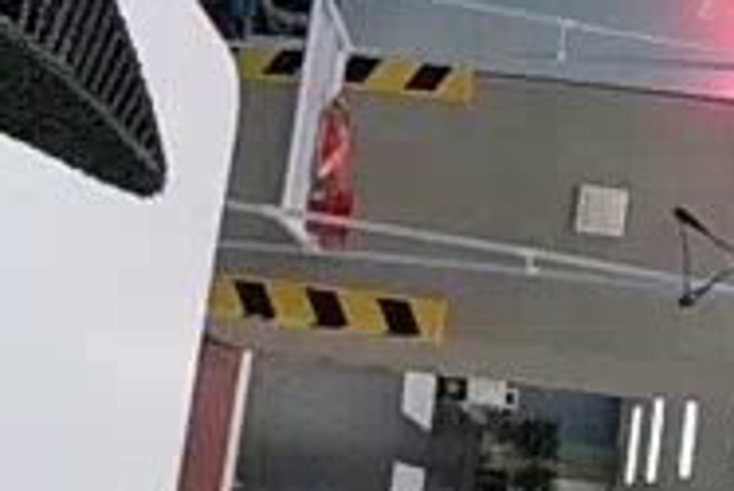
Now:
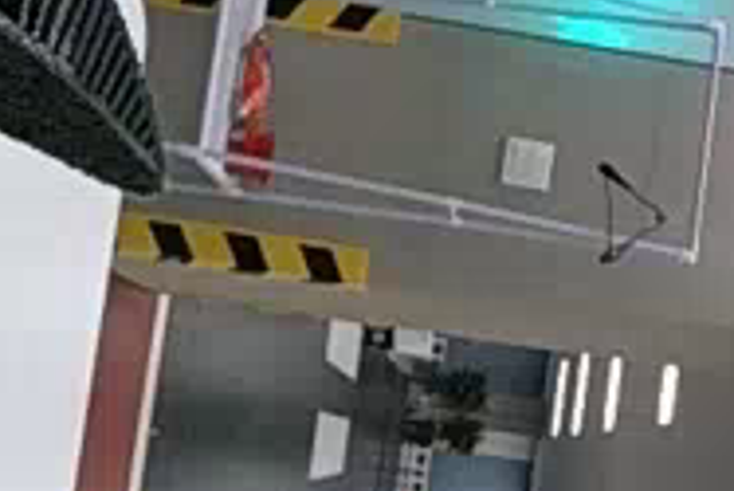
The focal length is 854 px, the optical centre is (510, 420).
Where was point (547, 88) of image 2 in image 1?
[619, 136]
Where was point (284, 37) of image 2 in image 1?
[361, 100]
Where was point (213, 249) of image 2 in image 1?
[295, 305]
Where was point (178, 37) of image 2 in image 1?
[264, 104]
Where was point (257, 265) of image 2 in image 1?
[336, 319]
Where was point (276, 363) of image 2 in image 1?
[352, 415]
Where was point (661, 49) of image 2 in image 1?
[733, 92]
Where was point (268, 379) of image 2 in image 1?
[346, 431]
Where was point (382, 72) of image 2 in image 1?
[456, 128]
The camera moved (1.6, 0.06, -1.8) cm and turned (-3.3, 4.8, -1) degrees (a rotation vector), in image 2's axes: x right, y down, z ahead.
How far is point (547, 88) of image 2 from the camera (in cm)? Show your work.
Match in image 1: (619, 136)
Lens distortion: small
Corrected for the turn = (619, 136) rotated by (3.3, -4.8, 1) degrees = (554, 84)
Parallax in x = 554 - 547 = 7 px, too small to triangulate
Depth by eye: about 218.0 cm
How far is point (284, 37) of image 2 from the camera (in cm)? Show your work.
Match in image 1: (361, 100)
Lens distortion: small
Corrected for the turn = (361, 100) rotated by (3.3, -4.8, 1) degrees = (288, 33)
Parallax in x = 288 - 284 = 4 px, too small to triangulate
Depth by eye: about 213.8 cm
